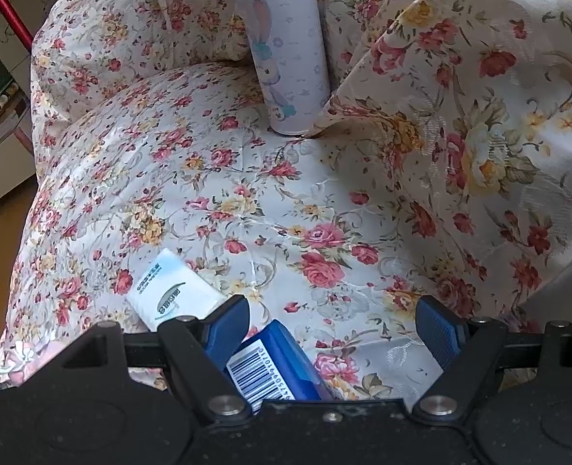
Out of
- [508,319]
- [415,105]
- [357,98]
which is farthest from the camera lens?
[357,98]

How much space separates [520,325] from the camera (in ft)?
0.428

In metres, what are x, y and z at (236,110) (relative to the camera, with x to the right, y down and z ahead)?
(-0.059, -0.137, 0.393)

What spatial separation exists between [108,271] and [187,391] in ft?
0.966

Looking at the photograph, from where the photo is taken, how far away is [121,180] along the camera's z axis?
1.296ft

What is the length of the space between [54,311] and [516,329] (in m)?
0.397

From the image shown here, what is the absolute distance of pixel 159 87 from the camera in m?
0.518

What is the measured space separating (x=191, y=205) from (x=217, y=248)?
0.062 metres

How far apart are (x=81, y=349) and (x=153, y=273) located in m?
0.181

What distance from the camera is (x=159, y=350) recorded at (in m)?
0.091

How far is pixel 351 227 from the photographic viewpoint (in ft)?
0.835

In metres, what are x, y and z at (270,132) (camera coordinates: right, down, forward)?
(-0.017, -0.100, 0.352)

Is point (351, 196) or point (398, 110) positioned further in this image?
point (351, 196)

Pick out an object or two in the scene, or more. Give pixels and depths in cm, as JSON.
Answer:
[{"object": "lavender bottle", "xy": [282, 29], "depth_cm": 25.4}, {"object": "white tissue packet", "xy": [170, 291], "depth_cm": 24.0}]

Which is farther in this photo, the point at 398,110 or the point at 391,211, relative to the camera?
the point at 391,211

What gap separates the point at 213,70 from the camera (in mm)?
510

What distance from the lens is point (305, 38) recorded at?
26.4 centimetres

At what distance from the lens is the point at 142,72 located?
584 mm
